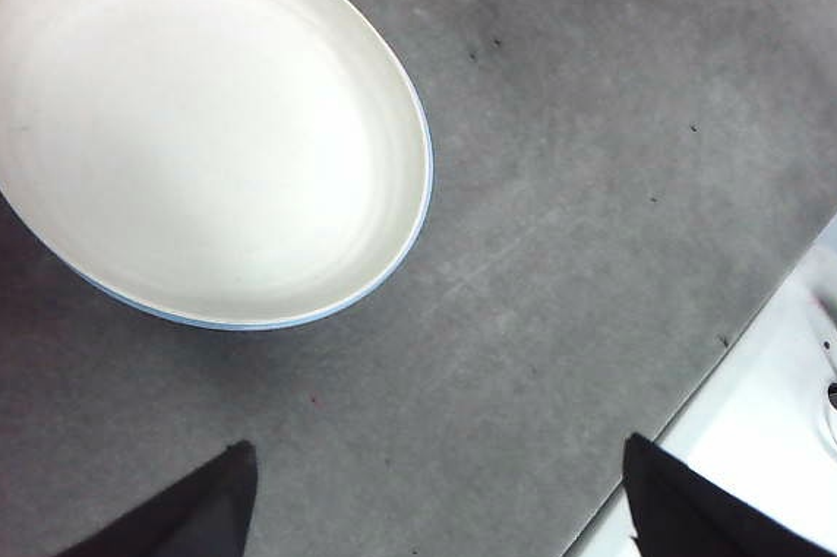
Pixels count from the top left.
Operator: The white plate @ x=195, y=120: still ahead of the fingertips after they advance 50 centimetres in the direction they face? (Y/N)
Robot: N
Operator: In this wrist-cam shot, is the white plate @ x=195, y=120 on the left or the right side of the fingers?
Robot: left
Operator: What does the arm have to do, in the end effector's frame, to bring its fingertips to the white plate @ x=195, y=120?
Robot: 12.0 centimetres to the left, 3.8 centimetres up, 22.6 centimetres forward
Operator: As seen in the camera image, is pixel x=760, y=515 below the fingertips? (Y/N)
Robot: Y
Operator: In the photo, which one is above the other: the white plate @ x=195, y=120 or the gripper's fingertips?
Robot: the white plate @ x=195, y=120
